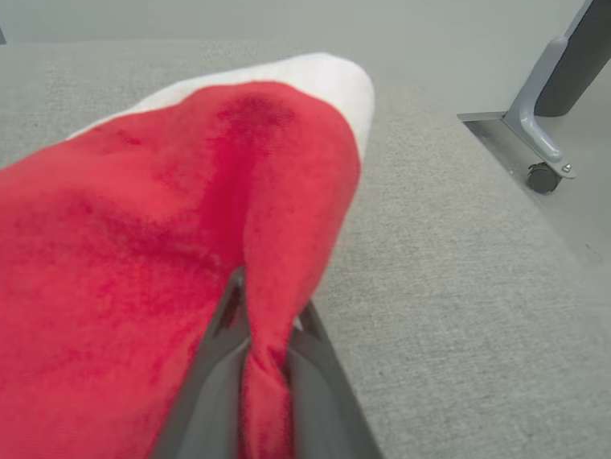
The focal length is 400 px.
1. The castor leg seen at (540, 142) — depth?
39.1 inches
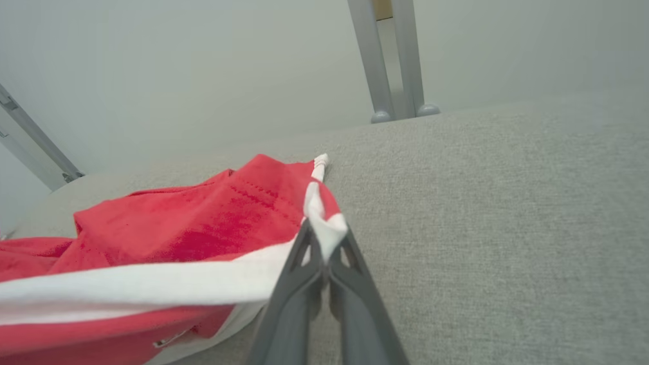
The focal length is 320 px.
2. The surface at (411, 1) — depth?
19.9 inches
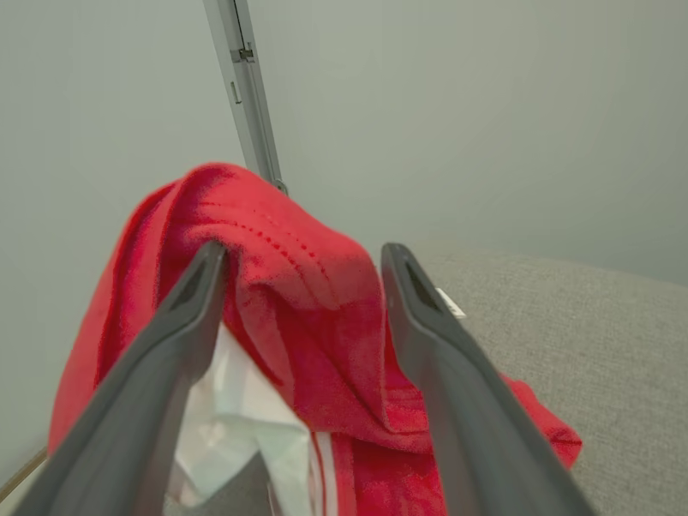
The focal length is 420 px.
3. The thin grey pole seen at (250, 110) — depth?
27.7 inches
